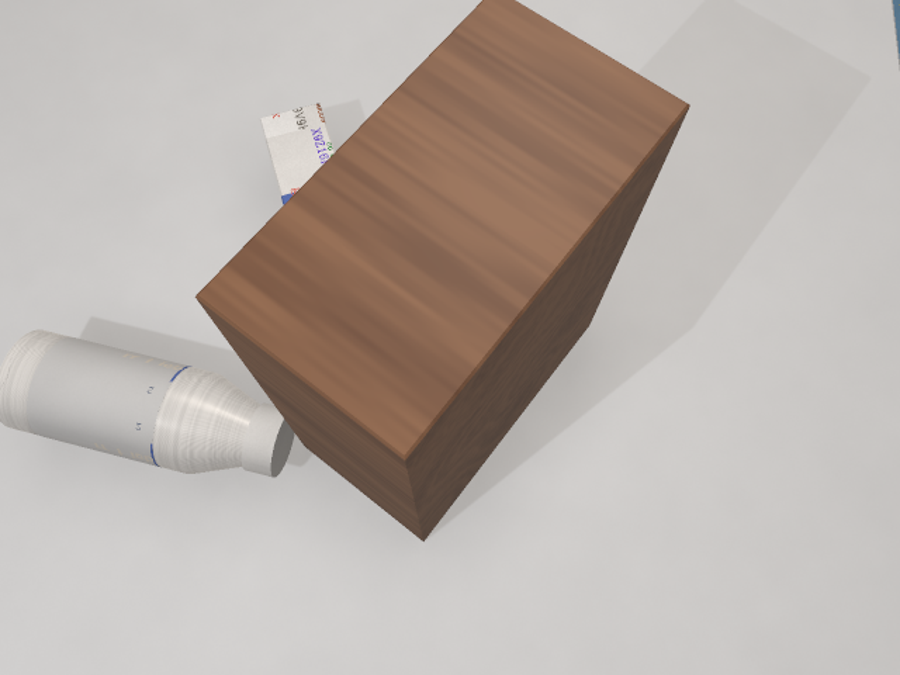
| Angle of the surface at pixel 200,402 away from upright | 66° |
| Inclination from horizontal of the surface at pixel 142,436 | 41° |
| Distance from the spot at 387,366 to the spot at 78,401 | 192 mm |
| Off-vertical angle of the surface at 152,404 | 86° |
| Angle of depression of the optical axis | 69° |
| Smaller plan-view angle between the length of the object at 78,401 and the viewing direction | 77° |
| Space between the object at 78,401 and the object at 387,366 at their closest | 4 mm |
